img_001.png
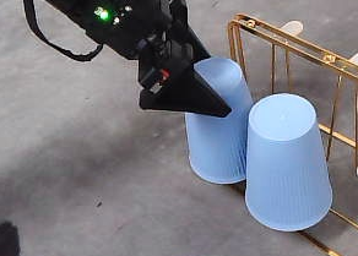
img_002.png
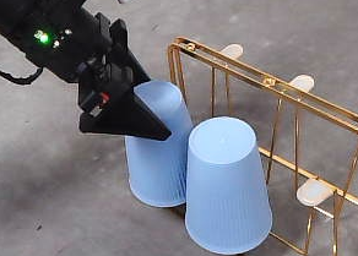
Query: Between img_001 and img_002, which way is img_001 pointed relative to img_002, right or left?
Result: left
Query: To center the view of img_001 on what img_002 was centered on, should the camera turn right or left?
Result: right
